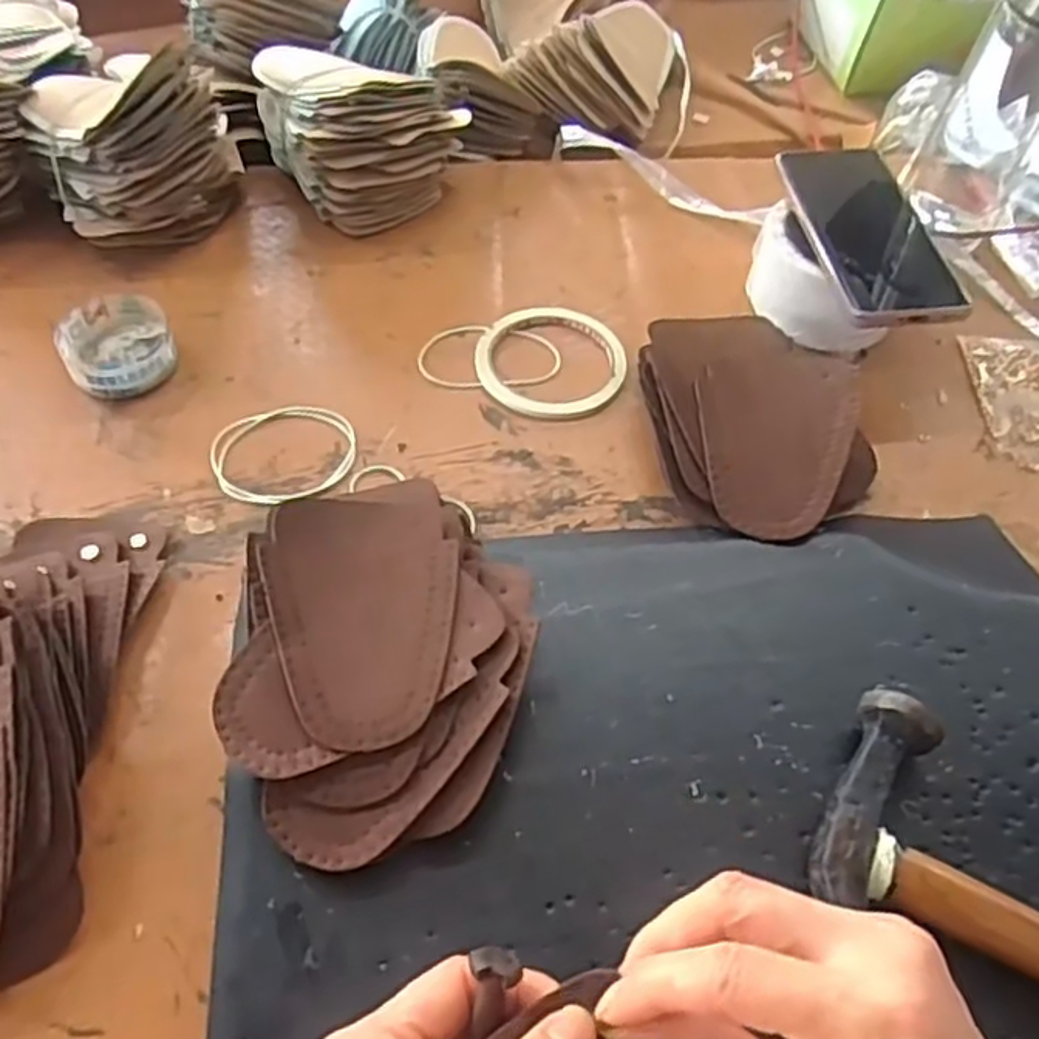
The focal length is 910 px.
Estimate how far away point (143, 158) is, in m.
0.576
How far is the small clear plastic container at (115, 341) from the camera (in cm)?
56.0
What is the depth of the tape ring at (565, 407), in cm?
57.6
